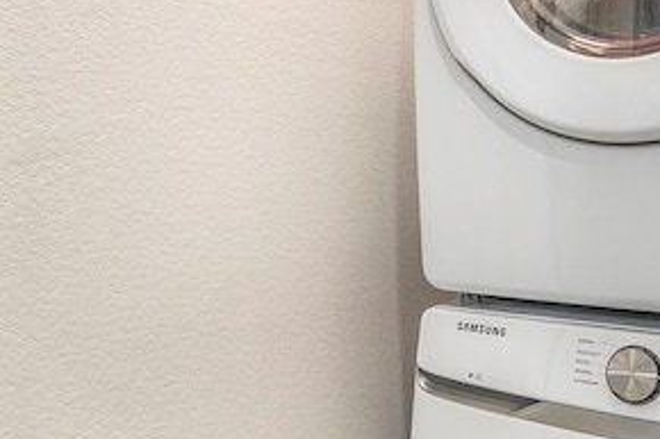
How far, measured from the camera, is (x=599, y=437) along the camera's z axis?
2.73 ft

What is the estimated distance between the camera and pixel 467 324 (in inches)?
38.8

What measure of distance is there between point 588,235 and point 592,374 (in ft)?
0.55

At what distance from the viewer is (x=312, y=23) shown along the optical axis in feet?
3.73

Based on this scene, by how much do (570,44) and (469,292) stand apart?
0.37 meters

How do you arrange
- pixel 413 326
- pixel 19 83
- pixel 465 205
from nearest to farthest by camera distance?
pixel 19 83 → pixel 465 205 → pixel 413 326

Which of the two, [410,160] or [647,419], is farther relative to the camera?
[410,160]

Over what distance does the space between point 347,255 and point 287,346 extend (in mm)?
191

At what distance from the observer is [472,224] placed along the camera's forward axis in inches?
38.6

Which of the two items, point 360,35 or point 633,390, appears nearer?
point 633,390

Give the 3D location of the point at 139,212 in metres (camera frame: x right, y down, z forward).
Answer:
(-0.23, -0.01, 0.92)

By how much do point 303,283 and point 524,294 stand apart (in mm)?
359

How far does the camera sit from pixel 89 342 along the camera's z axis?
34.5 inches

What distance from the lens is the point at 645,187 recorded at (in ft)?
2.72

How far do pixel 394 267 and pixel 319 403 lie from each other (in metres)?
0.29

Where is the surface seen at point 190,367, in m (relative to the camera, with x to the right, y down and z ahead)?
(-0.18, 0.19, 0.99)

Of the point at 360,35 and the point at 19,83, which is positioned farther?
the point at 360,35

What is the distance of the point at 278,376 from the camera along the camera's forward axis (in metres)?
1.11

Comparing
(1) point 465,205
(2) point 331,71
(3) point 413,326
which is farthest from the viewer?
(3) point 413,326

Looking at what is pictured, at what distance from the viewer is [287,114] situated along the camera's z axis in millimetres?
1102

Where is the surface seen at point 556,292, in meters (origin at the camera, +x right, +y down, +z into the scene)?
(0.29, 0.09, 0.91)

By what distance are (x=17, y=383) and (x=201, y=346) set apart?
246 mm

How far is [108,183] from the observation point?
88cm
